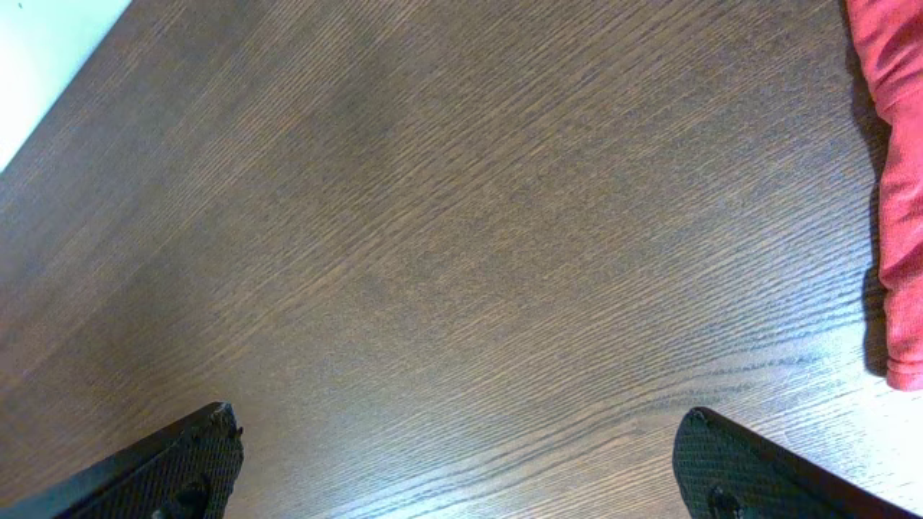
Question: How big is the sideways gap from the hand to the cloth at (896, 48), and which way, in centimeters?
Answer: right: 18.6

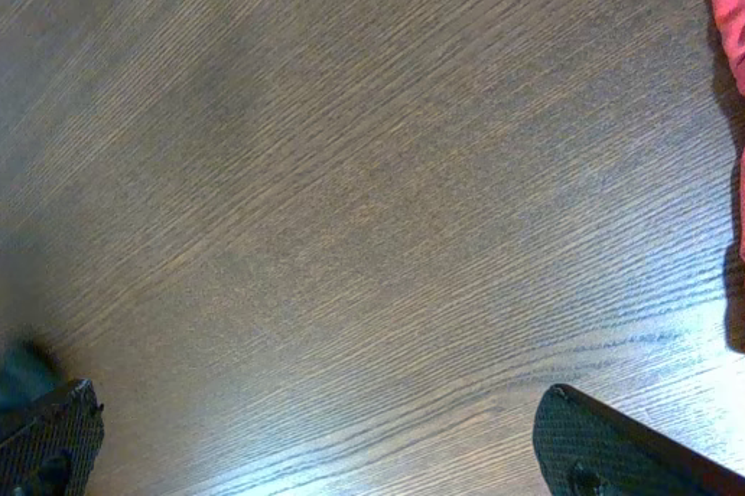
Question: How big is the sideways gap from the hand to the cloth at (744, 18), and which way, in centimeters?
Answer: right: 18.1

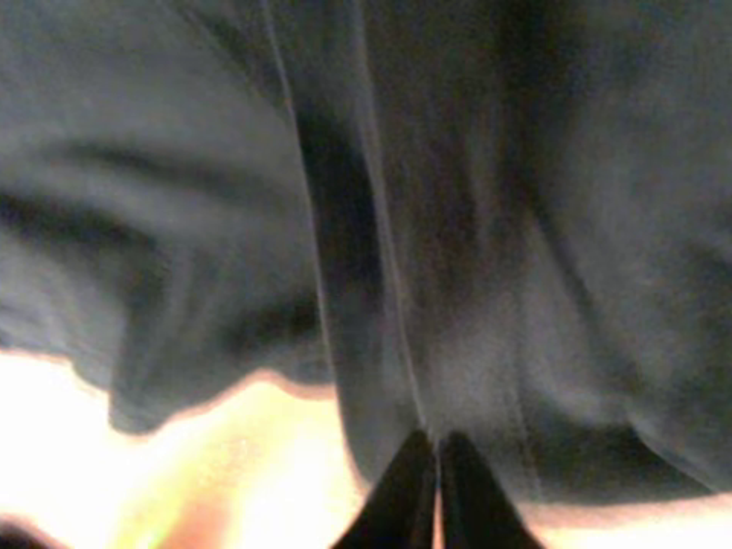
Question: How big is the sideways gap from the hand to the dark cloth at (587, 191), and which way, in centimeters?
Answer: right: 3.0

